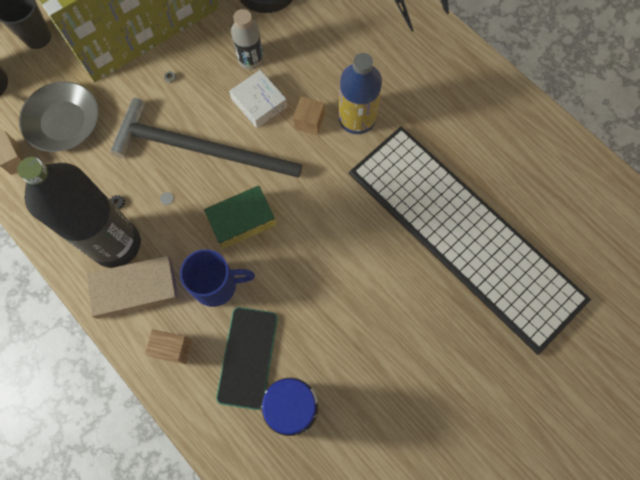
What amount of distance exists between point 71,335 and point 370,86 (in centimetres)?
108.5

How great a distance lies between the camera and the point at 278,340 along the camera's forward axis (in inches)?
38.43

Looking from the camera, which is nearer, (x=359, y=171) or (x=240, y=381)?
(x=240, y=381)

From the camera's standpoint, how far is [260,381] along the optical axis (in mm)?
949

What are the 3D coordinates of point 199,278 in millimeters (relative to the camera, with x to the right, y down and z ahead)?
(-201, 64, 1004)

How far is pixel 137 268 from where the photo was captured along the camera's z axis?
0.987 meters

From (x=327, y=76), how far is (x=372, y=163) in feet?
0.660

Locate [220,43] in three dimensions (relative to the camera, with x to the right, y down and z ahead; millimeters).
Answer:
(-189, -374, 1145)

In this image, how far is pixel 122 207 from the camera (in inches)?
41.18

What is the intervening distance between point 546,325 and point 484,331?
0.318ft

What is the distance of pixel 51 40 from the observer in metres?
1.150

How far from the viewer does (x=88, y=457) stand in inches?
58.78

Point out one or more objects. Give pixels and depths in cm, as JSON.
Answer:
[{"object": "plate", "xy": [58, 116], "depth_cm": 109.7}, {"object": "mug", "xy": [210, 276], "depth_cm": 100.5}]

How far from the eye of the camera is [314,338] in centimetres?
97.6

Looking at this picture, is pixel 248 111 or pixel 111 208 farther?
pixel 248 111

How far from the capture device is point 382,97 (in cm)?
110.7

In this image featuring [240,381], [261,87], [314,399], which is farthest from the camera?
[261,87]

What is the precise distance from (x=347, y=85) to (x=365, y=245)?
26.5cm
